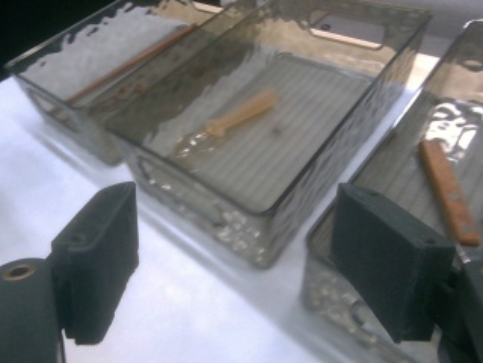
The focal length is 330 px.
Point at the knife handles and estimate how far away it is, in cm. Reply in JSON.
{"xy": [449, 189], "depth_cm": 24.3}
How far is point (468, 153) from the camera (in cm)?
27.5
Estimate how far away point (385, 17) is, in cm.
31.1
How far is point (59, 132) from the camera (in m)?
0.39
